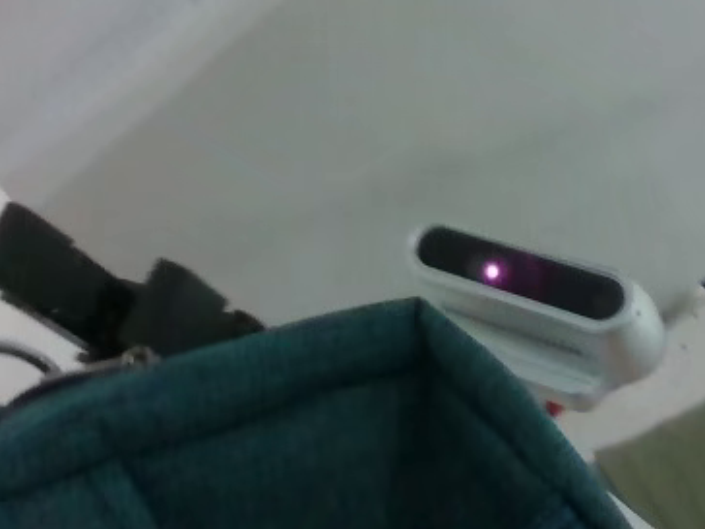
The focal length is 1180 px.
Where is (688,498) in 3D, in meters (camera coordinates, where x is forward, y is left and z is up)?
(1.002, -0.285, -0.199)

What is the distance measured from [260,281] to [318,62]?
296mm

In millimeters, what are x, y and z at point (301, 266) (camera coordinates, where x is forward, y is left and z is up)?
(1550, 67, -3)

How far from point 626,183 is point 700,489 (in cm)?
62.1

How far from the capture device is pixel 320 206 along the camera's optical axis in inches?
60.28

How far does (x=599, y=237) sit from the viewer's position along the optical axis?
155.8 centimetres

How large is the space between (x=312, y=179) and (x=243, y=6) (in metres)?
0.265

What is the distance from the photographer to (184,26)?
1250mm

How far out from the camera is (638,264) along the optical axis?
156.8cm

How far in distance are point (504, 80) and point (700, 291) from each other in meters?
0.392

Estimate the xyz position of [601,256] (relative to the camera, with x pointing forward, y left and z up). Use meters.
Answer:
(1.564, -0.332, 0.010)

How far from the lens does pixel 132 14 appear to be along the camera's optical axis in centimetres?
108.8

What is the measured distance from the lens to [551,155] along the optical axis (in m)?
1.528

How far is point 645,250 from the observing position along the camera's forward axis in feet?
5.134

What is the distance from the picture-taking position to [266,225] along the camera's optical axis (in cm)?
153.4

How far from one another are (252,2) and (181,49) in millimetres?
109

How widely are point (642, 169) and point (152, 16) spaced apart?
0.707 m

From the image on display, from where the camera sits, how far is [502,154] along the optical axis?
5.003ft
